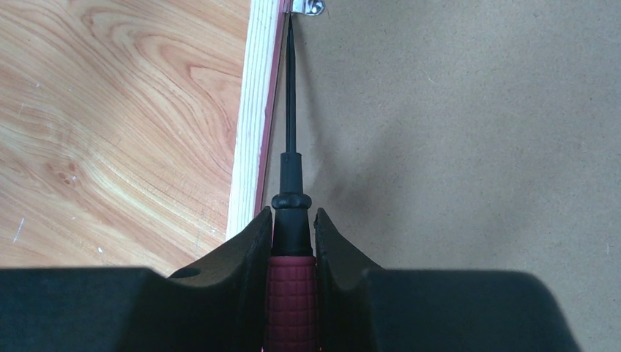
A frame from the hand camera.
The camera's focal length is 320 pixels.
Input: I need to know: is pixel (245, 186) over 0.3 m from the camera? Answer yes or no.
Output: No.
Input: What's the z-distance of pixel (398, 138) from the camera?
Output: 0.147 m.
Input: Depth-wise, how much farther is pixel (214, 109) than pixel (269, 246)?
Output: 0.052 m.
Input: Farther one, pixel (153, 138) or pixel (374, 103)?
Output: Pixel (153, 138).
